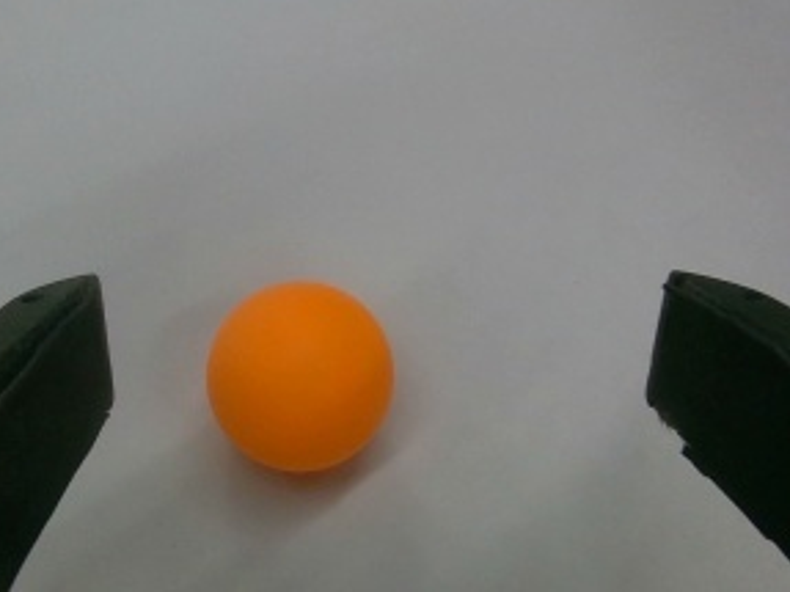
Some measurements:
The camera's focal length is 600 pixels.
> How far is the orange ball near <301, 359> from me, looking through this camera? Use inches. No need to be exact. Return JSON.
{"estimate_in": 5}
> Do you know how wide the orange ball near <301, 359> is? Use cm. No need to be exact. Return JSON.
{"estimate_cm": 4}
